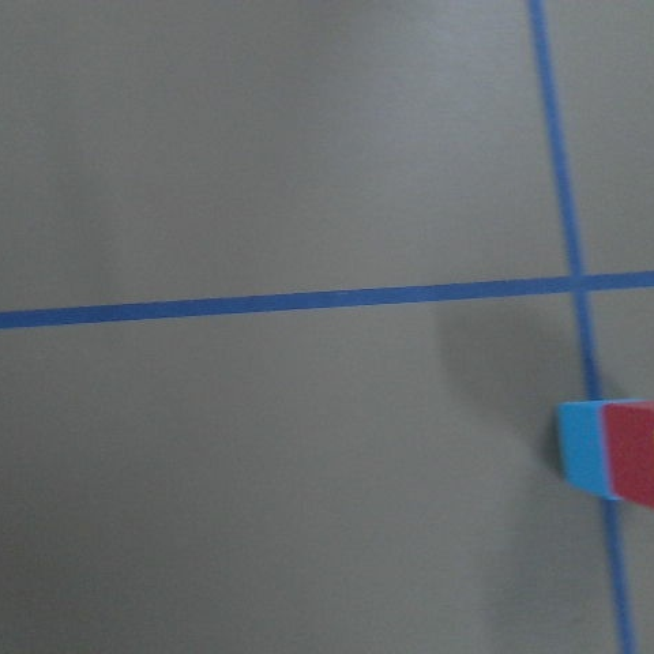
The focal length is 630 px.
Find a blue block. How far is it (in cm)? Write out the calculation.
Position in the image: (582, 432)
Edge pixels: (596, 401), (596, 495)
Size in pixels = 495 − 401 = 94 px
True size ≈ 5.7 cm
Depth = focal length × true size / size in pixels = 630 × 5.7 / 94 = 38.2 cm
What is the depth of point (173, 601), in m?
0.380
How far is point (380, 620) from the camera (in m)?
0.380
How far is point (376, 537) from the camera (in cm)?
38.1
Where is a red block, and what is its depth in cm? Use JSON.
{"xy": [631, 423], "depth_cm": 35.0}
